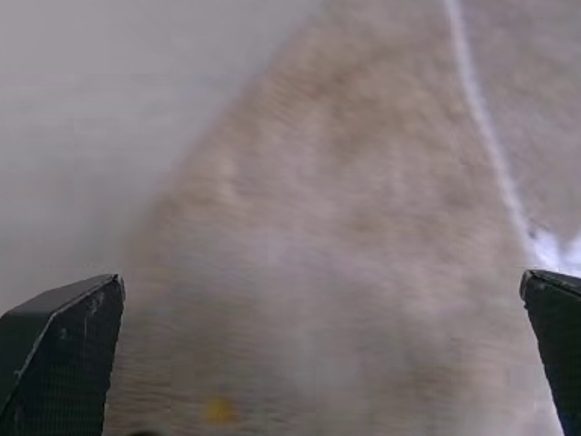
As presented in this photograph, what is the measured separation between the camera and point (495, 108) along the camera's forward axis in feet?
0.83

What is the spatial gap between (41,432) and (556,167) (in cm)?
22.9

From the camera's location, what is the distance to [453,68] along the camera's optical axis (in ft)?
0.86

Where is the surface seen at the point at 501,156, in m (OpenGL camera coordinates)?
(0.081, 0.023, -0.234)

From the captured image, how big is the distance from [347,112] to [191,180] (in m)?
0.07

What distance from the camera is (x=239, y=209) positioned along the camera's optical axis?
183 millimetres

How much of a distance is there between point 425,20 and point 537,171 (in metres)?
0.09

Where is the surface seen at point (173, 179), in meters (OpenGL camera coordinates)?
(-0.037, 0.012, -0.188)

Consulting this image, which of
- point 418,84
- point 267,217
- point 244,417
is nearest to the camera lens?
point 244,417

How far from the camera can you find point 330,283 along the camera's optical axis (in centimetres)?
17.3

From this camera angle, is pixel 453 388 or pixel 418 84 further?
pixel 418 84

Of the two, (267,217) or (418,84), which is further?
(418,84)

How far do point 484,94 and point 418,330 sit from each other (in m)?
0.13

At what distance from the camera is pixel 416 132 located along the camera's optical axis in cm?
22.8

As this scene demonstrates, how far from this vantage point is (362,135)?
0.722 feet

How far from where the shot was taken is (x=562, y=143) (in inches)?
10.10

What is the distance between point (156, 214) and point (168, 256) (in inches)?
0.65

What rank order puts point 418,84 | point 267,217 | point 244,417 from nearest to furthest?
point 244,417 → point 267,217 → point 418,84

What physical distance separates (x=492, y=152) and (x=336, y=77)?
6.7cm

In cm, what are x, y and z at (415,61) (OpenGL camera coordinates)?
(5.3, 6.6, -25.7)

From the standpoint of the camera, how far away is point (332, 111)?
225mm

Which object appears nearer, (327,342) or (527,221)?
(327,342)

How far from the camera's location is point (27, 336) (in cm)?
7.1
